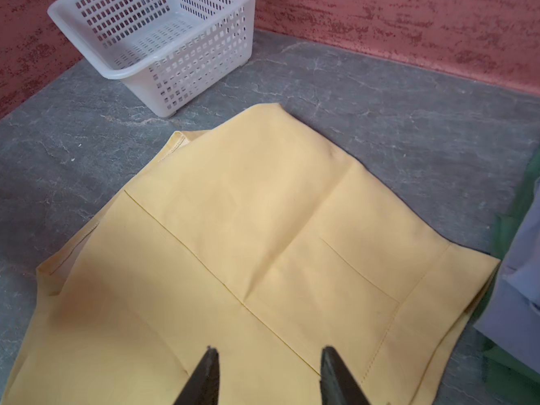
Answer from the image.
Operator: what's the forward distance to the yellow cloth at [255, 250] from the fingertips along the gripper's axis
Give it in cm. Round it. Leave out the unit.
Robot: 18
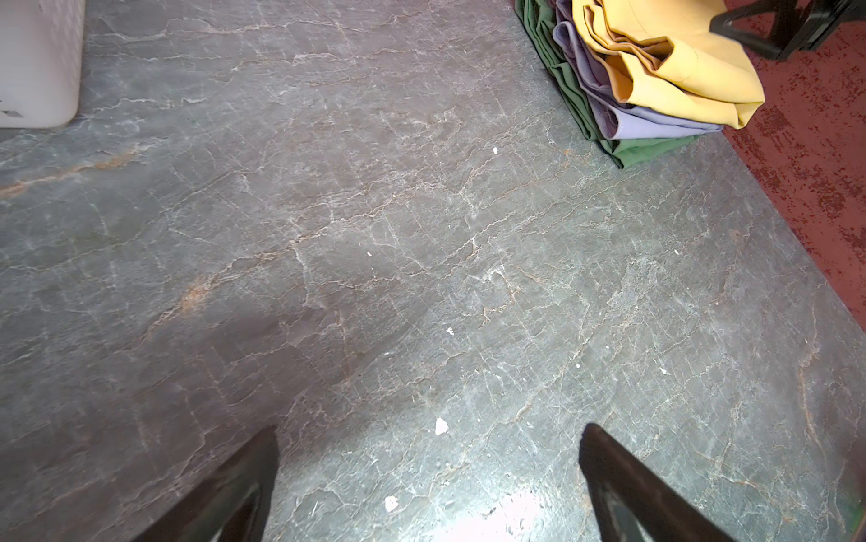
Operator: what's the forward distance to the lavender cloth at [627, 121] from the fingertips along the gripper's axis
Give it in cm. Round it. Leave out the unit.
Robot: 30
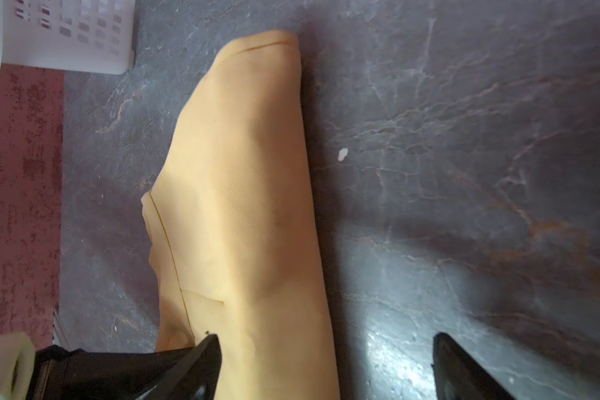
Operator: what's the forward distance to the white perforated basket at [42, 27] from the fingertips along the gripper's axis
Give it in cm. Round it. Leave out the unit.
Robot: 20
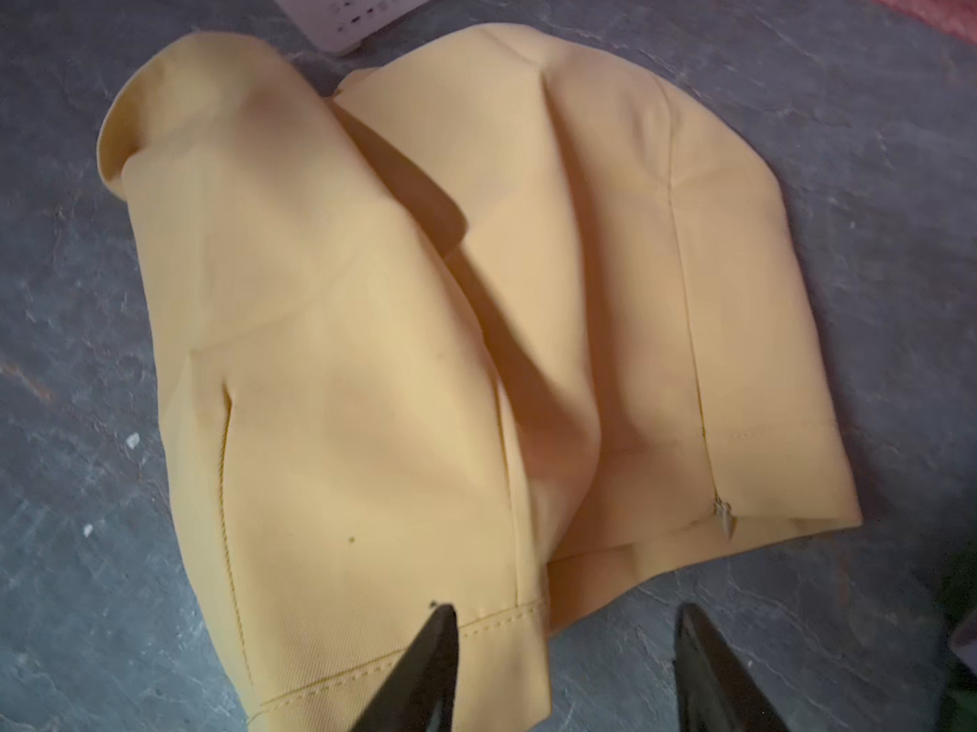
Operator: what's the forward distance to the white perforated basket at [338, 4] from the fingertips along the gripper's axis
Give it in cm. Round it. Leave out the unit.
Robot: 30
